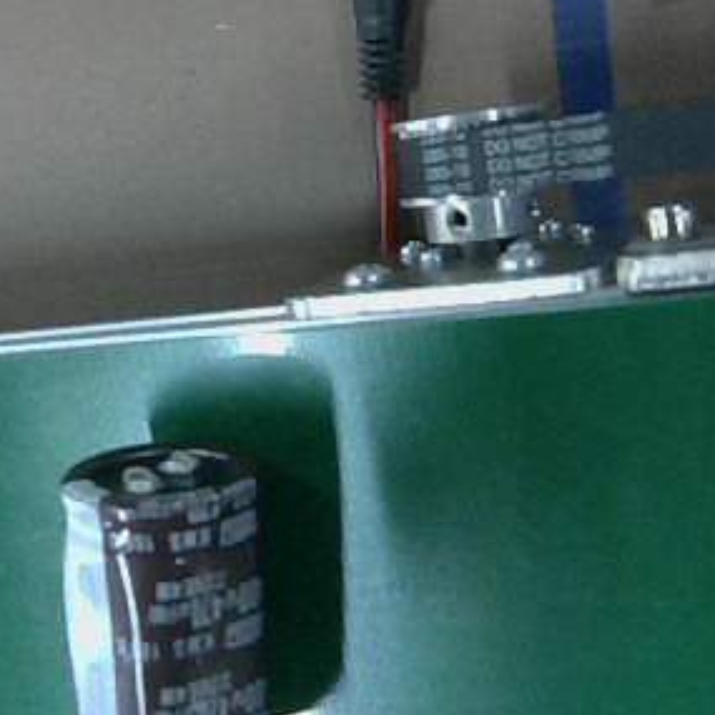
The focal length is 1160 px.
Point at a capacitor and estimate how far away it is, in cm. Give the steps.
Location: (159, 568)
Opposite edges: (68, 637), (261, 628)
Size in the image = √((261 - 68)² + (637 - 628)²) = 193 px
True size ≈ 3.0 cm
Depth = focal length · true size / size in the image = 1160 · 3.0 / 193 = 18.0 cm
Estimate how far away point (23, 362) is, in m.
0.20
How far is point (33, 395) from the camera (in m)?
0.20
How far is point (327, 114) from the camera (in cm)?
24.1
